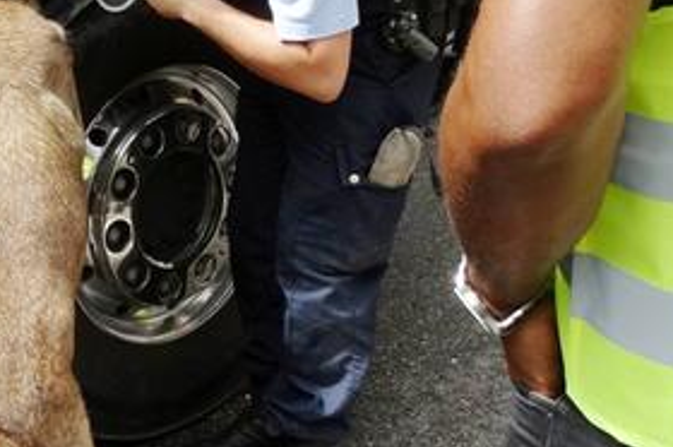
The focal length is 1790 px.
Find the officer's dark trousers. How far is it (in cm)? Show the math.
Position in the image: (316, 236)
Edges: (287, 433), (359, 44)
Apparent span = √((359 − 287)² + (433 − 44)²) = 396 px
Real span ≈ 66.8 cm
Distance = focal length × real span ÷ apparent span = 1790 × 66.8 ÷ 396 = 301.9 cm
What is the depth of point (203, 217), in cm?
325.0
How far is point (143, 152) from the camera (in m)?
3.131
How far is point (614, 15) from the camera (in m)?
1.547
